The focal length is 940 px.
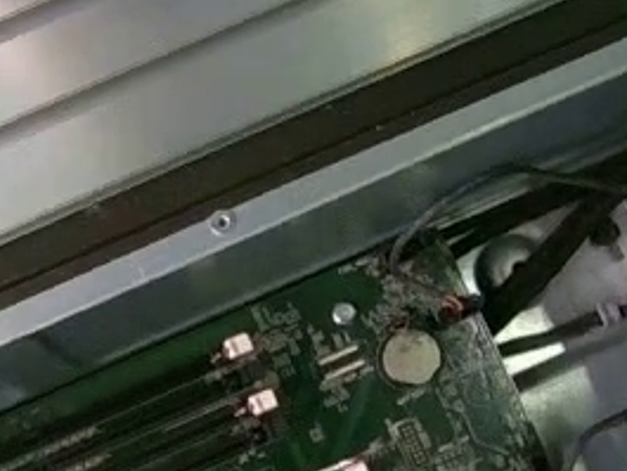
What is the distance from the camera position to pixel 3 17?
37.6cm

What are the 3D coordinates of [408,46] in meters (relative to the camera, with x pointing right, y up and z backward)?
(0.036, 0.072, -0.384)

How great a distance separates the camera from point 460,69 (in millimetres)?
198

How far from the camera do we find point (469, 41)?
0.652ft

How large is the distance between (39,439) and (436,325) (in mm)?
146

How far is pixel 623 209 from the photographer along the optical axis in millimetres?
353

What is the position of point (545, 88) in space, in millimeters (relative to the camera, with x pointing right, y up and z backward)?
(46, 29, -199)

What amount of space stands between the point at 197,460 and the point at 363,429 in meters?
0.06

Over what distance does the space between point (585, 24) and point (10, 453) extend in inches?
8.86

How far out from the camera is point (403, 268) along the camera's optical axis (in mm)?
330

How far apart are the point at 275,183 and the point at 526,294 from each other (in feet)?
0.61

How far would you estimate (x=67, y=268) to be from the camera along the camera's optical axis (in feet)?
0.60

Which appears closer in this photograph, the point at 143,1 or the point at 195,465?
the point at 195,465

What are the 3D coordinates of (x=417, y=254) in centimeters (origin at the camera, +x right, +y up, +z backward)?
(3.6, -0.7, -34.2)

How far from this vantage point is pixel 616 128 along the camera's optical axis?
0.34m

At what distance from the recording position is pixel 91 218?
184mm

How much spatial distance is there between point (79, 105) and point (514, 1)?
0.573 ft

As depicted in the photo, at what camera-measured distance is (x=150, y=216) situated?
0.18 meters

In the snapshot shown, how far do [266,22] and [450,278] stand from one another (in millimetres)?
126

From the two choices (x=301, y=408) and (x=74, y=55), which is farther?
(x=74, y=55)

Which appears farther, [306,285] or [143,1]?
[143,1]

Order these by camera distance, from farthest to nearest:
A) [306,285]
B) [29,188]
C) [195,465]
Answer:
[29,188], [306,285], [195,465]

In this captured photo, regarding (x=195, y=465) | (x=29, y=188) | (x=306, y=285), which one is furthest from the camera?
(x=29, y=188)
